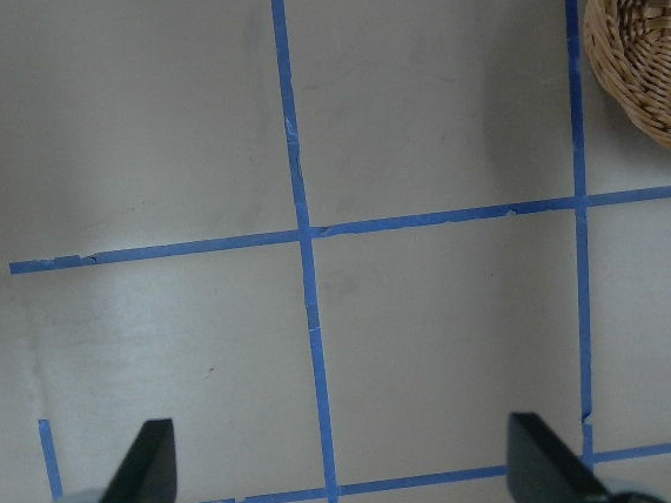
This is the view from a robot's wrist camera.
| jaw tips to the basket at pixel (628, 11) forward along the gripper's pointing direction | 29.2 cm |
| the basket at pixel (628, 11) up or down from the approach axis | up |
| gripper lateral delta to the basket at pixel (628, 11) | right by 24.5 cm |
